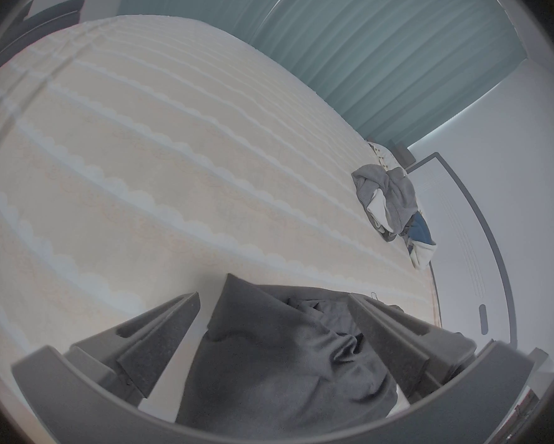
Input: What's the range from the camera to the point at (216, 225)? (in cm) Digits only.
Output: 14.8
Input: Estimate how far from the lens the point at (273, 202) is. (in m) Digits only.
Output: 0.206
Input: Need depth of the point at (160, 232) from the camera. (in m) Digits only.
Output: 0.115
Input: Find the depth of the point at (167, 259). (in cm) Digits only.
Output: 11.1
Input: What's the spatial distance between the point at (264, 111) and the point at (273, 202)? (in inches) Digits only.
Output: 9.2
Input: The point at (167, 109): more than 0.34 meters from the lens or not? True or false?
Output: False
